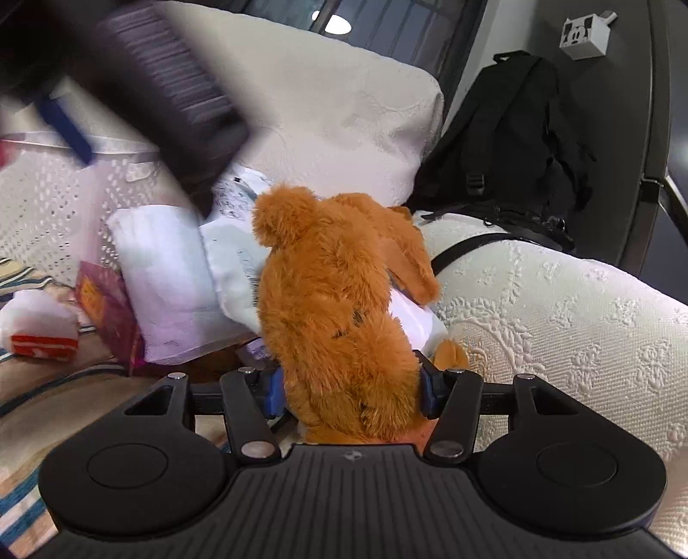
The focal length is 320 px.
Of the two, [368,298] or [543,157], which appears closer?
[368,298]

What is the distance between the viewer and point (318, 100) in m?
0.541

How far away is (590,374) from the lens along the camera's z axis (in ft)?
0.593

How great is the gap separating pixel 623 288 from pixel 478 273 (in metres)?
0.186

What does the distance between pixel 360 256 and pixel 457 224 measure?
17.59 inches

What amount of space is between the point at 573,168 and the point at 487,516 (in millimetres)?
660

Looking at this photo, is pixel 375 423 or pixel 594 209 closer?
pixel 375 423

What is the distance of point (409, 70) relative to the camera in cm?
58.9

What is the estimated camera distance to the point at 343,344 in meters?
0.114

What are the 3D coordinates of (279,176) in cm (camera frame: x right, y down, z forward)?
(-12.7, -19.0, 53.7)

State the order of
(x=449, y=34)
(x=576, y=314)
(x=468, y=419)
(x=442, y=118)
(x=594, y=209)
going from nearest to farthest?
(x=468, y=419) < (x=576, y=314) < (x=594, y=209) < (x=442, y=118) < (x=449, y=34)

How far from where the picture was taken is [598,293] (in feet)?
0.715

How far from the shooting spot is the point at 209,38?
48.6cm

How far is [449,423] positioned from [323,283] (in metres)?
0.072

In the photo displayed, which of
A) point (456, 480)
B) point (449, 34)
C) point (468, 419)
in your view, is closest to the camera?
point (456, 480)

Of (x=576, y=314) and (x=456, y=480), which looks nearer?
(x=456, y=480)

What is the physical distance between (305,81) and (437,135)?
0.995ft

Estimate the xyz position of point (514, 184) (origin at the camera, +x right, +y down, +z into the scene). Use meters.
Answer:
(0.303, -0.184, 0.514)

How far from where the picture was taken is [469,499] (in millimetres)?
42

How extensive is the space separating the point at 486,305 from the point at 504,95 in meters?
0.537

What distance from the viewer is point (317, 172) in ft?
1.812

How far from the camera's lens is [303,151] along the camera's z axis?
544 mm

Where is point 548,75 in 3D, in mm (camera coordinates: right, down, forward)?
(459, -483, 517)
